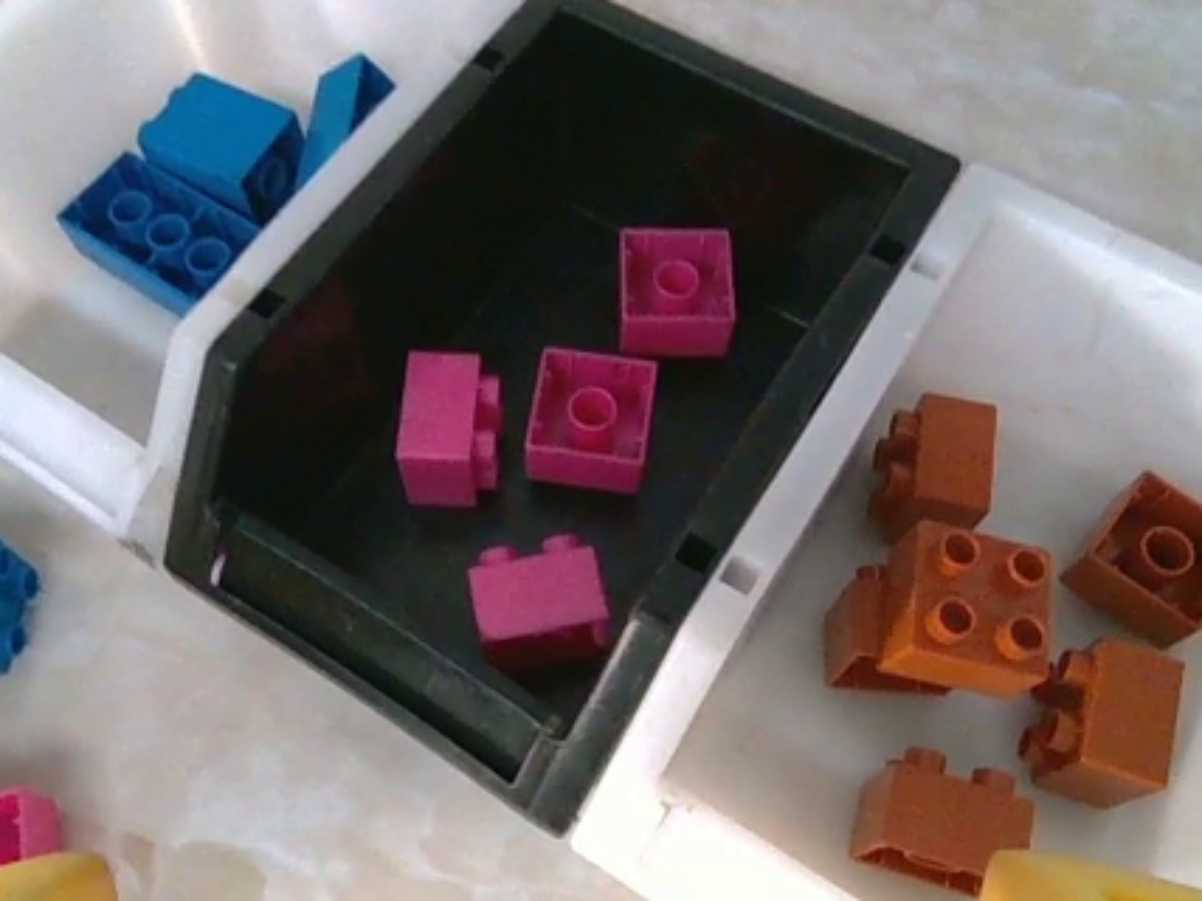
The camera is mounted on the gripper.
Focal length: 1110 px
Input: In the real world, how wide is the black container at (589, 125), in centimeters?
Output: 11.9 cm.
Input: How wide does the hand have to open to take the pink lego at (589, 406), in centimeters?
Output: 3.2 cm.
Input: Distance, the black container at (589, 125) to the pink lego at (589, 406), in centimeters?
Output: 8.2 cm.
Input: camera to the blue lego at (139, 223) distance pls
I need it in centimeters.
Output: 33.2 cm.
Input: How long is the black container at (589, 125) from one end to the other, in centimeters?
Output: 18.1 cm.
